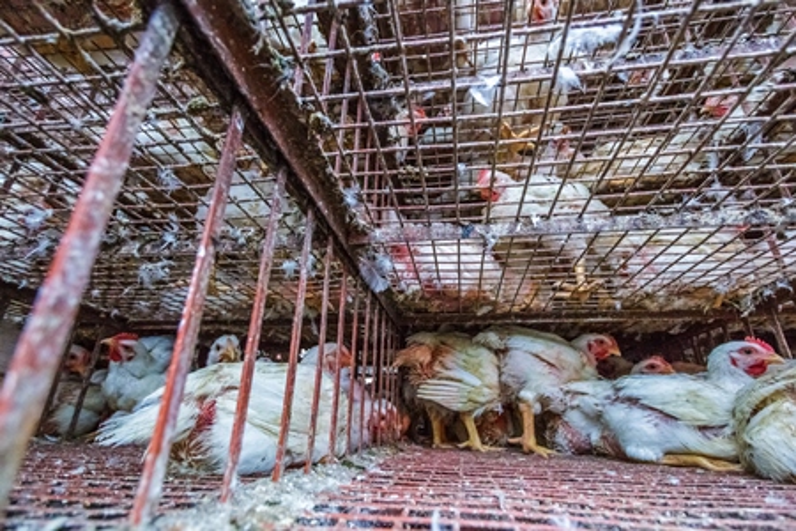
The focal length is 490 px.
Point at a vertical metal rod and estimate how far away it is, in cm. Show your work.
Position in the image: (186, 330)
Edge pixels: (137, 524), (239, 107)
Span in pixels = sqrt((239 - 137)^2 + (524 - 107)^2) = 429 px
Real span ≈ 29.6 cm
Distance = focal length * real span / span in pixels = 490 * 29.6 / 429 = 33.8 cm
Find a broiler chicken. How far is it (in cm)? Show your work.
Position in the image: (260, 415)
Edge pixels: (98, 436), (370, 407)
Span in pixels = sqrt((370 - 98)^2 + (436 - 407)^2) = 274 px
Real span ≈ 39.1 cm
Distance = focal length * real span / span in pixels = 490 * 39.1 / 274 = 69.9 cm
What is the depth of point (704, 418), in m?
0.84
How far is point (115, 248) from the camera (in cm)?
79.5
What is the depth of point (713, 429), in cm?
83.4
